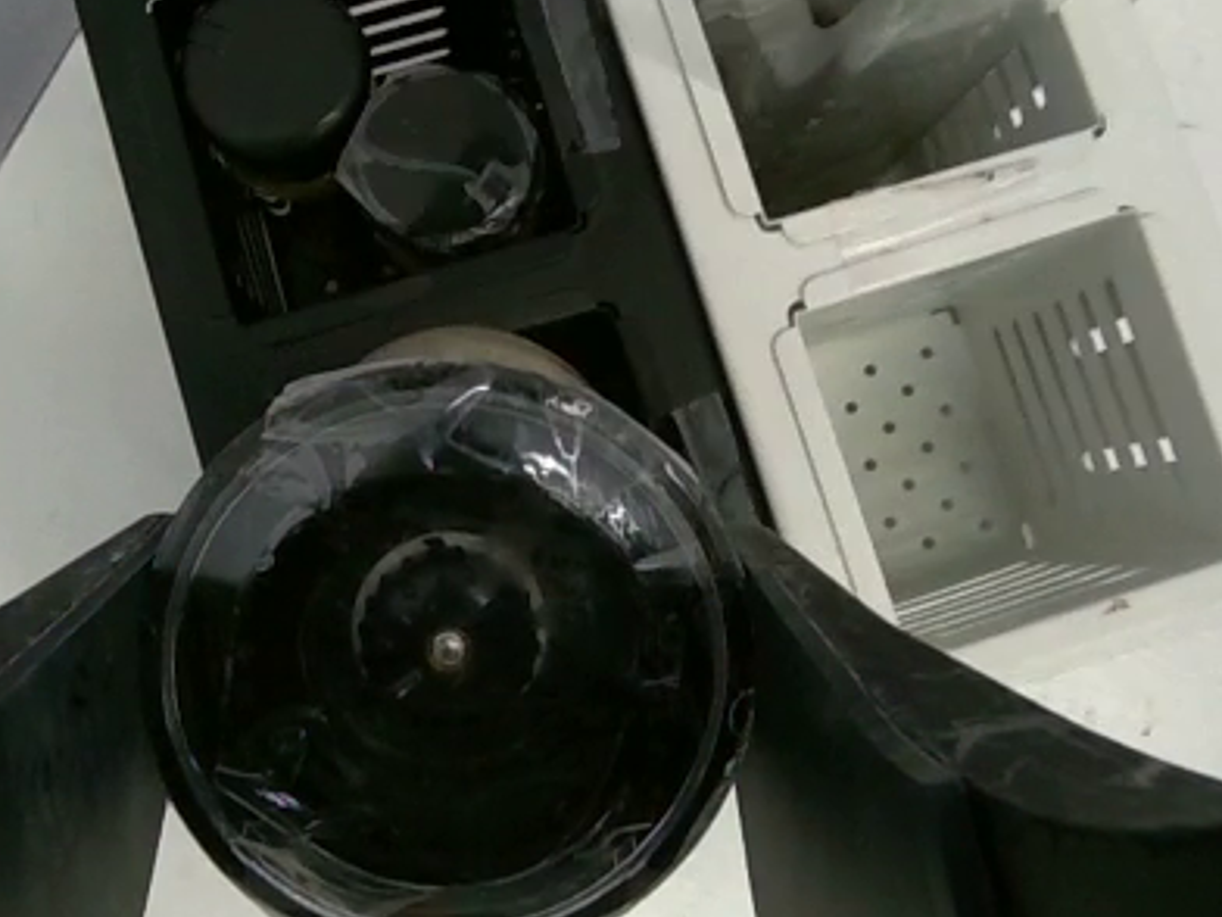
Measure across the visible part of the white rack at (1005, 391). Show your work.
Actual size ≈ 10.6 cm
Opposite edges: (710, 316), (1183, 148)
Size in the image = √((1183 − 710)² + (316 − 148)²) = 502 px
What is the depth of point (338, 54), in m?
0.26
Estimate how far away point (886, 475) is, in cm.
35.3
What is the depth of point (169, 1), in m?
0.26
